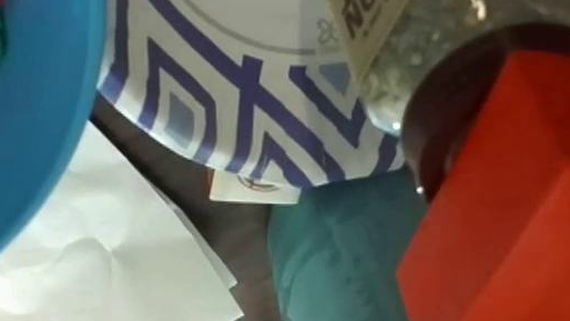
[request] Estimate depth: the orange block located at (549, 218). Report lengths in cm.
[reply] 12.9
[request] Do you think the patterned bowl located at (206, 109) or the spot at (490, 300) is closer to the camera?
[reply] spot at (490, 300)
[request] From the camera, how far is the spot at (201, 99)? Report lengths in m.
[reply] 0.243
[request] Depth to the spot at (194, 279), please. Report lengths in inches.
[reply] 12.4
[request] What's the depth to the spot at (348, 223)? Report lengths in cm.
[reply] 27.7
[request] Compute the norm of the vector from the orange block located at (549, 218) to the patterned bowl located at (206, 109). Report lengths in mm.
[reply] 134
